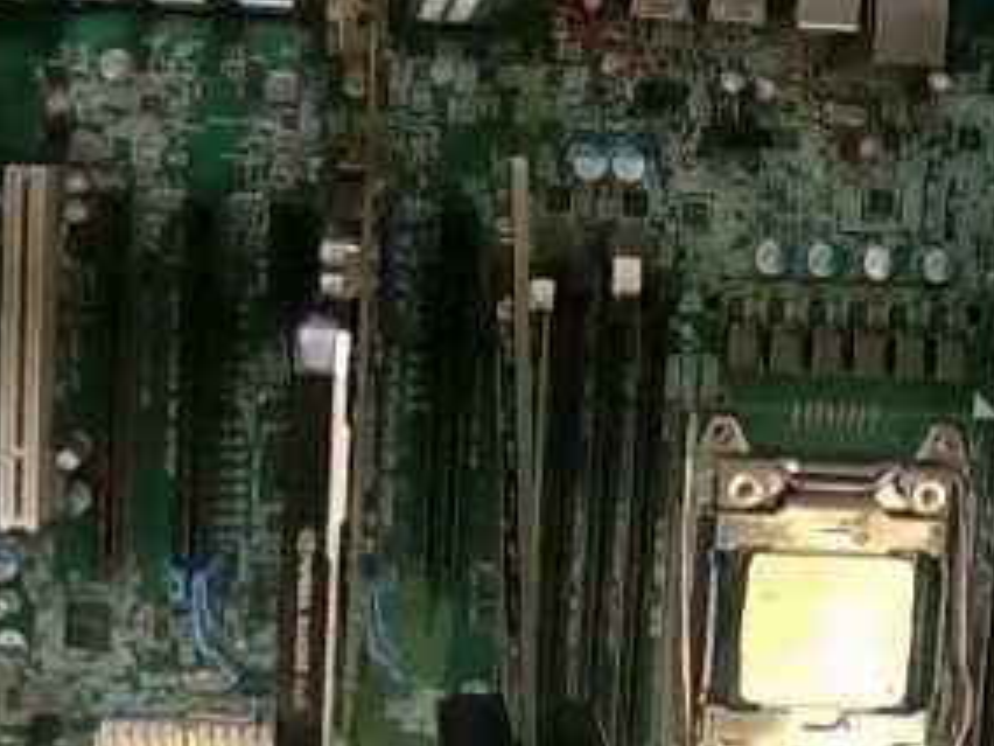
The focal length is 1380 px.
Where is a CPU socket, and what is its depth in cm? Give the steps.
Pixel: (817, 632)
Edge pixels: (673, 614), (967, 614)
Apparent size = 967 - 673 = 294 px
True size ≈ 7.4 cm
Distance from the camera = focal length × true size / apparent size = 1380 × 7.4 / 294 = 34.7 cm
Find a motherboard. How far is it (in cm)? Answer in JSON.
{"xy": [691, 362], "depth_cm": 34.0}
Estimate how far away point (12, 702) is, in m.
0.34
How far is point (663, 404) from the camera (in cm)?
33.9
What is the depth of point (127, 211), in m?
0.32
